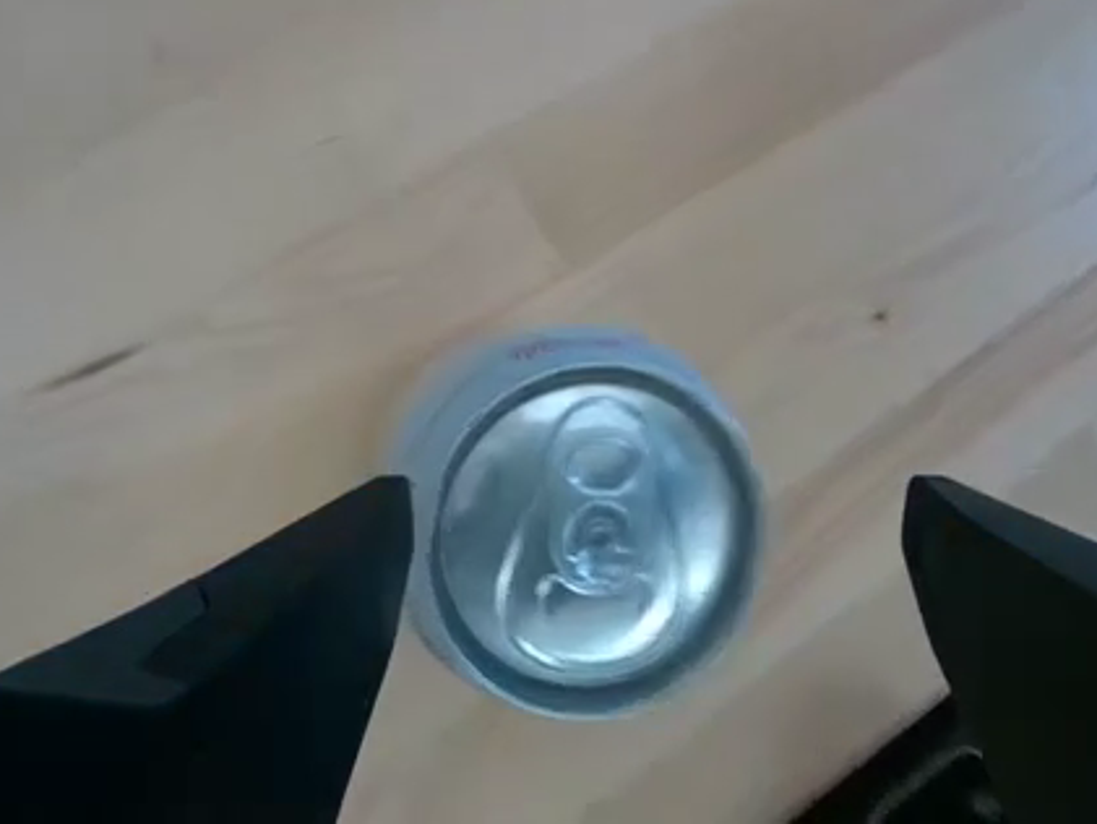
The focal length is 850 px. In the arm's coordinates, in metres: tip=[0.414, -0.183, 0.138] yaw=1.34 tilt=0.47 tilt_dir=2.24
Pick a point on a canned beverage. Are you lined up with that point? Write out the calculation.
Canned beverage: at (569, 447)
Spot straight below the gripper: (599, 490)
Offset right in the image: about -0.005 m
Offset up in the image: about 0.006 m
Image right, in the arm's axes = (cos(yaw), sin(yaw)) = (cos(1.34), sin(1.34)) = (0.229, 0.973)
Image up, in the arm's axes = (-sin(yaw), cos(yaw)) = (-0.973, 0.229)
Move = offset right * image right + offset up * image up = -0.005 * (0.229, 0.973) + 0.006 * (-0.973, 0.229) = (-0.007, -0.003) m
Target = tip + move = (0.414, -0.183) + (-0.007, -0.003) = (0.407, -0.186) m
Distance to move = sqrt((-0.007)^2 + (-0.003)^2) = 0.008 m
Lined up (within 0.02 m)? 0.008 < 0.02, so yes
